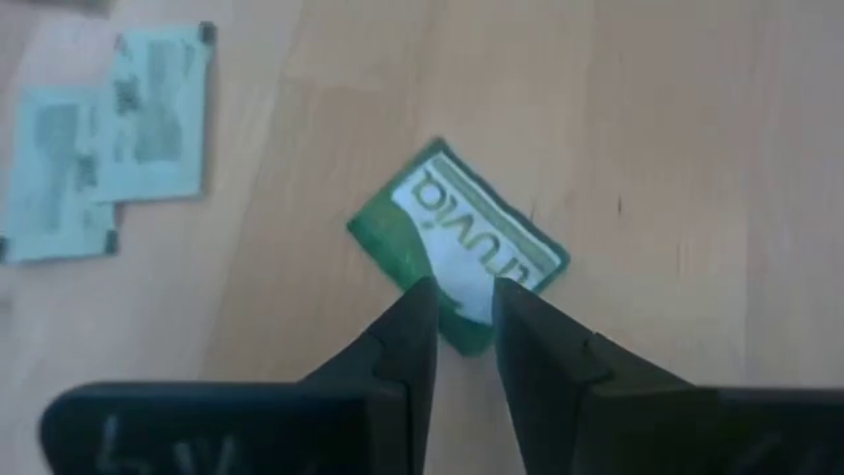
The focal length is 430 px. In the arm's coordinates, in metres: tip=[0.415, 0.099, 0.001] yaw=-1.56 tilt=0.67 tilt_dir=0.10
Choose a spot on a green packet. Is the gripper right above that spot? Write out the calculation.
Green packet: pixel (438, 228)
Going straight down, the gripper lands at: (462, 312)
Error right in the picture ≈ -0.006 m
Error up in the picture ≈ 0.023 m
Picture right, in the arm's axes = (cos(yaw), sin(yaw)) = (cos(-1.56), sin(-1.56)) = (0.011, -1.000)
Picture up, in the arm's axes = (-sin(yaw), cos(yaw)) = (1.000, 0.011)
Move = error right × picture right + error up × picture up = -0.006 × (0.011, -1.000) + 0.023 × (1.000, 0.011) = (0.023, 0.006) m
Target = tip + move = (0.415, 0.099) + (0.023, 0.006) = (0.438, 0.105) m
Length of the move = √(0.023² + 0.006²) = 0.024 m
Lined up (within 0.02 m)? 0.024 ≥ 0.02, so no
